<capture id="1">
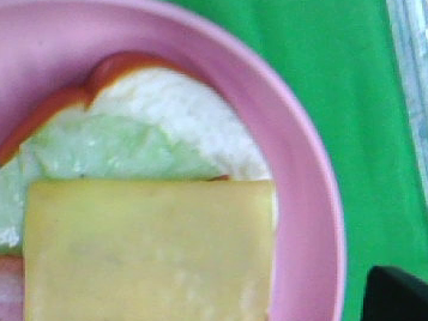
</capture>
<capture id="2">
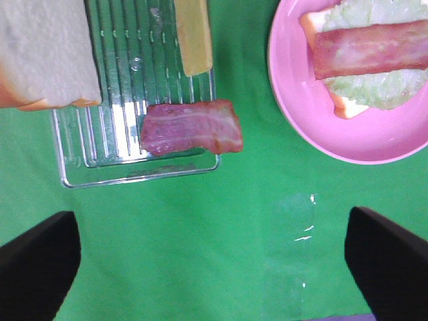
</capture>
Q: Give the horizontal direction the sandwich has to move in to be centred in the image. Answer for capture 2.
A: left
